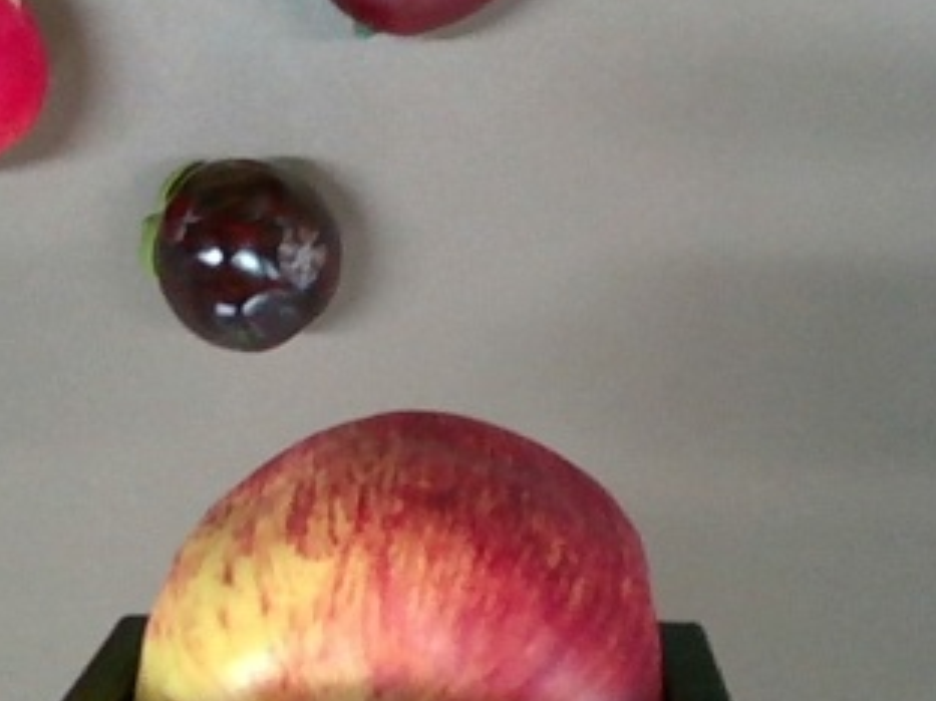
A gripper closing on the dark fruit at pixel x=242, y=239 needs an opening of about 0.062 m.
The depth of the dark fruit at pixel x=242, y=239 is 0.355 m.
